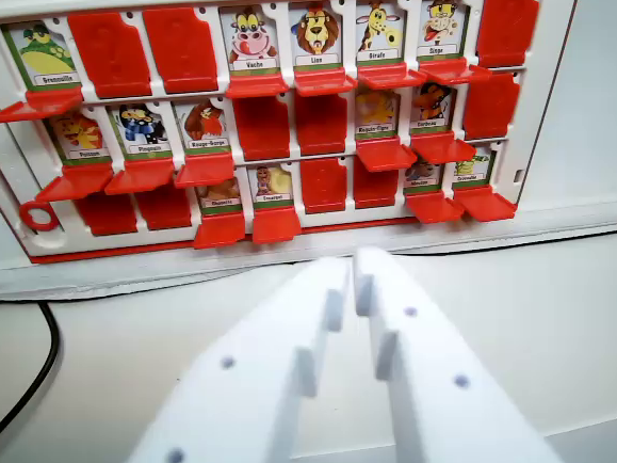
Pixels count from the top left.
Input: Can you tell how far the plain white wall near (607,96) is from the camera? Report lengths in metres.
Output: about 0.228 metres
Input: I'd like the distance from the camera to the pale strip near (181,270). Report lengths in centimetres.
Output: about 23.9 centimetres
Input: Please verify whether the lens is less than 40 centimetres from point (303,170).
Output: yes
